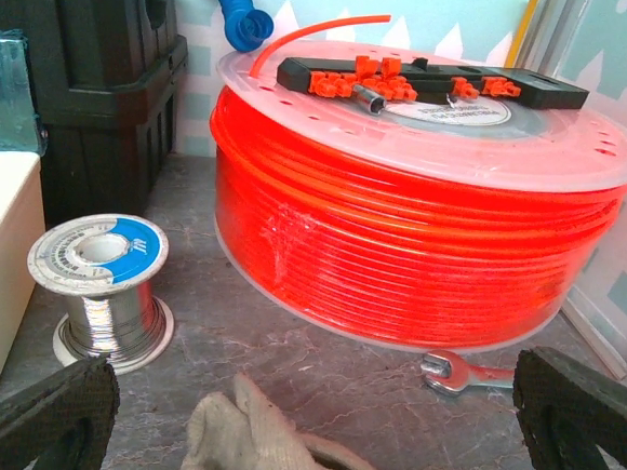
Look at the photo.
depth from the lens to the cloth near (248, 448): 14.5 cm
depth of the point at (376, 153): 20.5 cm
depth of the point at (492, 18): 45.3 cm
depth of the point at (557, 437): 8.3 cm
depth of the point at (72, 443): 8.3 cm
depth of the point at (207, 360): 23.6 cm
